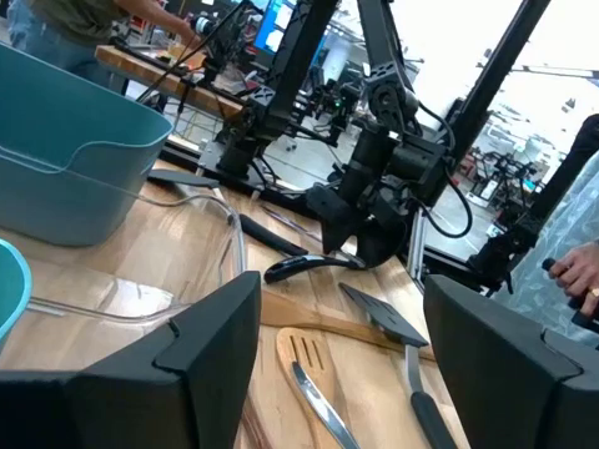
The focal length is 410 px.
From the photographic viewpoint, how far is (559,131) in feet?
13.12

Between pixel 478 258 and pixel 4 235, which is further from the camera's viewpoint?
pixel 478 258

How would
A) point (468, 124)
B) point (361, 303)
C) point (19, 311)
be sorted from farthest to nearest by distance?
point (468, 124) > point (361, 303) > point (19, 311)

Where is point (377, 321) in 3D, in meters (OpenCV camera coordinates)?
(0.094, 0.116, 0.483)

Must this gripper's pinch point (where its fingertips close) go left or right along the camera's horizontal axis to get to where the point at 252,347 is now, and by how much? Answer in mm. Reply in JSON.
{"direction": "left", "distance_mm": 24}

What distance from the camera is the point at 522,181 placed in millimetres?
4068

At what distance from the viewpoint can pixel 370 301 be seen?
54.5 centimetres

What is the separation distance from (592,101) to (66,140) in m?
4.71

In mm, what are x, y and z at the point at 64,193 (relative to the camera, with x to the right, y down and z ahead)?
(-206, -27, 357)

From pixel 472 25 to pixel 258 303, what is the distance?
174.79 inches

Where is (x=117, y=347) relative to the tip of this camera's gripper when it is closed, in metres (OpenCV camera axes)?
(-0.143, 0.069, 0.183)

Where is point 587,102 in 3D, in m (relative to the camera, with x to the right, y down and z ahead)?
(2.821, -1.192, 3.864)

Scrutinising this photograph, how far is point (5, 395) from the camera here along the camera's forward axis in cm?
3.5

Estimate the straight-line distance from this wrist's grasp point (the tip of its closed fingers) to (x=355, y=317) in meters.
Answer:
0.40

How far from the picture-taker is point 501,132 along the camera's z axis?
432.3cm

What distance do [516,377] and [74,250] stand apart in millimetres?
389

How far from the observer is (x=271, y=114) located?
0.68 metres

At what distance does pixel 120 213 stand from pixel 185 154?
1.351 feet

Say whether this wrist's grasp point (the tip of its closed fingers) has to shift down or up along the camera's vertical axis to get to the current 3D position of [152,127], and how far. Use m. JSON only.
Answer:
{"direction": "up", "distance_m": 0.137}

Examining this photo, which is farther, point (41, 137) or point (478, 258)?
point (478, 258)

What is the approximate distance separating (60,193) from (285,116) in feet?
1.35

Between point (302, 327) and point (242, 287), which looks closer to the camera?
point (242, 287)

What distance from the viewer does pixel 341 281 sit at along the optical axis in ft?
1.89

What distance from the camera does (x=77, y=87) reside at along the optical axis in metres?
0.49

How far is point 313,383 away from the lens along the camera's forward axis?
342 mm

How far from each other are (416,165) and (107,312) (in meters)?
0.42

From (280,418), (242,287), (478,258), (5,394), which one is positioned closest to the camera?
(5,394)
